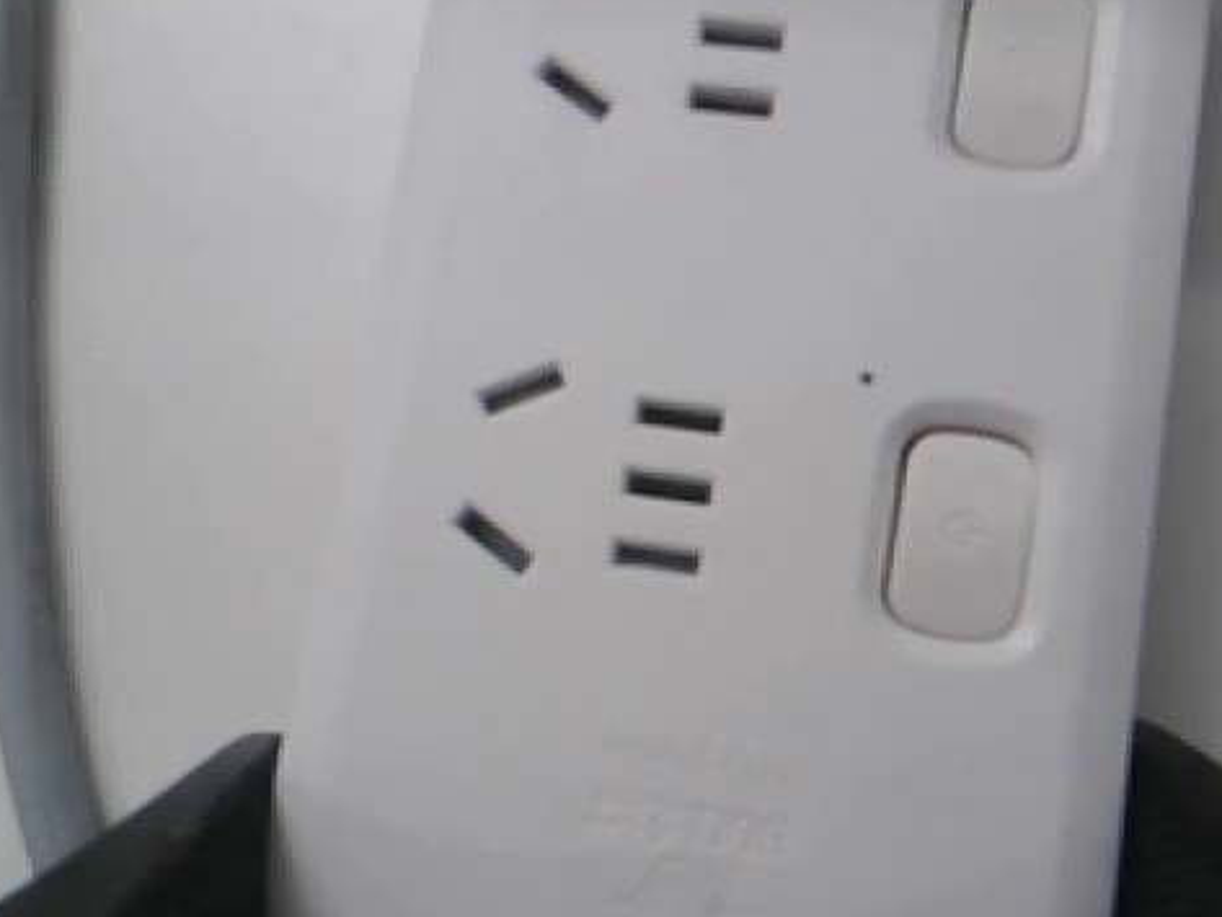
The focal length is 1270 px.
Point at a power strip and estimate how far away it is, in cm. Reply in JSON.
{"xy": [704, 763], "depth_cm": 10.2}
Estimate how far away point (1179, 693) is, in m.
0.135
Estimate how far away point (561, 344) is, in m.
0.109
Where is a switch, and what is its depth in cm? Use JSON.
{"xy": [962, 525], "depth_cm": 10.4}
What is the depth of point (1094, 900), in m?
0.100
